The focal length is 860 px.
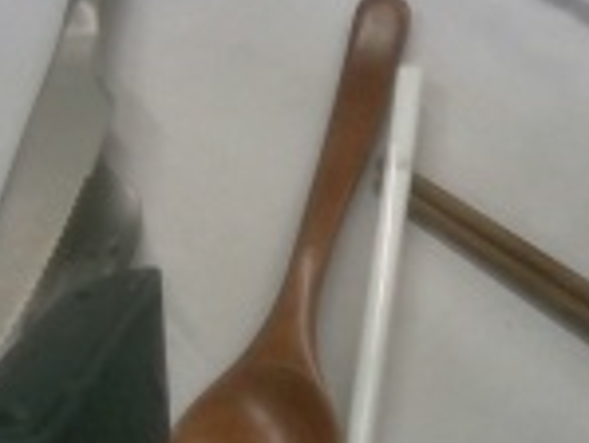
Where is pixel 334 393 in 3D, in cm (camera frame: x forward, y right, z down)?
(19.8, 0.9, 4.0)

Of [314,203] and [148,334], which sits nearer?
[148,334]

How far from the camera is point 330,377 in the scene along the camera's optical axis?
0.200m

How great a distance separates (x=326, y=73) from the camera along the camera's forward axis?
24.7cm

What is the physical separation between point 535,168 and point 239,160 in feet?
0.258

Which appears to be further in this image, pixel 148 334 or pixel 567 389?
pixel 567 389

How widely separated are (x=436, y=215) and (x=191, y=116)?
0.075m

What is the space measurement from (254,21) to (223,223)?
70 mm

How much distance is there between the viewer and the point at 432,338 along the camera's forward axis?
202 mm

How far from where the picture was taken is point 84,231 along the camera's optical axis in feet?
0.710

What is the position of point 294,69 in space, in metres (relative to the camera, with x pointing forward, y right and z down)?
(0.249, 0.000, -0.043)

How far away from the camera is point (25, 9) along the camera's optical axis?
0.887 ft

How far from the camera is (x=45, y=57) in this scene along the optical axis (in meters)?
0.260

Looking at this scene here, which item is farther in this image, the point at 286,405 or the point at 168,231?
the point at 168,231

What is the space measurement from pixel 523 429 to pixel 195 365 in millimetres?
78

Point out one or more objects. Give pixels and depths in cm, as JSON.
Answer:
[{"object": "brown wooden spoon", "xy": [274, 433], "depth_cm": 17.7}]

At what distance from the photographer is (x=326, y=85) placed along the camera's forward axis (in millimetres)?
244

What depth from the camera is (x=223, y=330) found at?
20.9 cm
